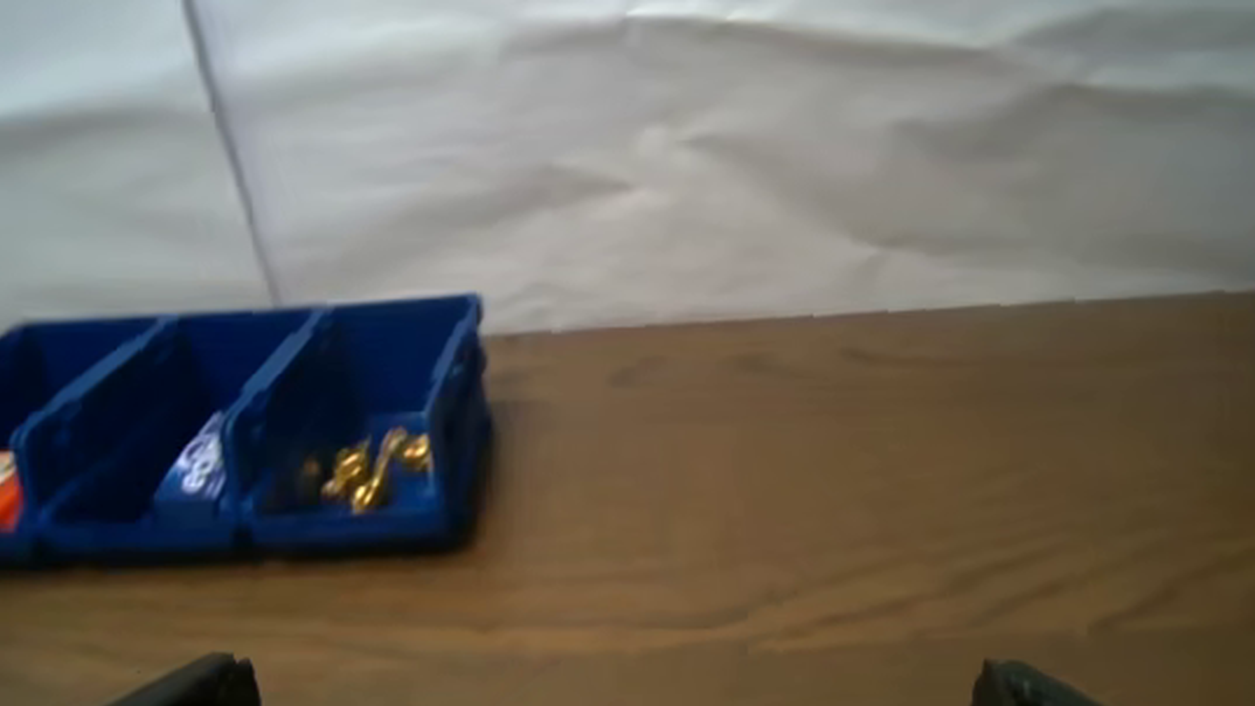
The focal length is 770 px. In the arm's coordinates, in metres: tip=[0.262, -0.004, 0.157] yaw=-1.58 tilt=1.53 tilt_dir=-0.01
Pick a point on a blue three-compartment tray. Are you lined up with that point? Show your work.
Blue three-compartment tray: at (94, 393)
Where the gripper would land if lowered vertically: below the image
Offset right in the image ~ -0.282 m
Offset up in the image ~ 0.270 m
Image right, in the arm's axes = (cos(yaw), sin(yaw)) = (cos(-1.58), sin(-1.58)) = (-0.009, -1.000)
Image up, in the arm's axes = (-sin(yaw), cos(yaw)) = (1.000, -0.009)
Move = offset right * image right + offset up * image up = -0.282 * (-0.009, -1.000) + 0.270 * (1.000, -0.009) = (0.273, 0.280) m
Goal = tip + move = (0.262, -0.004) + (0.273, 0.280) = (0.535, 0.276) m
Distance to move = sqrt(0.273**2 + 0.280**2) = 0.391 m
Lined up (within 0.02 m)? 0.391 >= 0.02, so no
